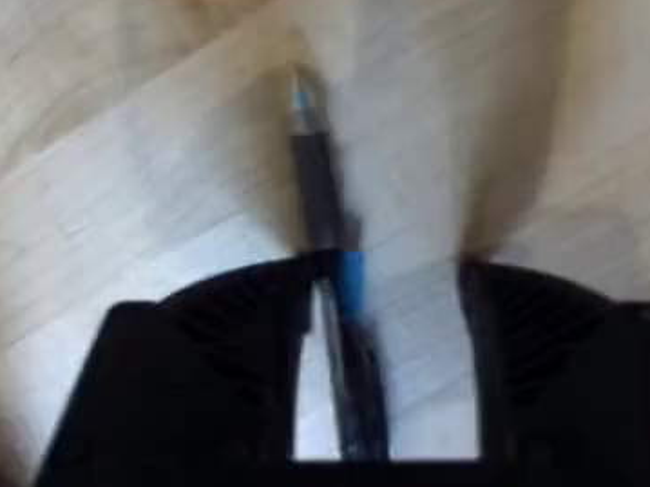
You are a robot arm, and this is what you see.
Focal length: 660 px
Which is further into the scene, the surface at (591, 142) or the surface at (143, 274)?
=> I think the surface at (143, 274).
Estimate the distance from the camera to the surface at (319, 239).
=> Depth: 20.2 centimetres.
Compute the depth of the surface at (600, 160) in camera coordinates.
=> About 19.1 centimetres from the camera.
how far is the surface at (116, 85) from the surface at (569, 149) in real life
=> 13.5 centimetres
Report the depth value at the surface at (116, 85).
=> I'd say 20.0 centimetres.
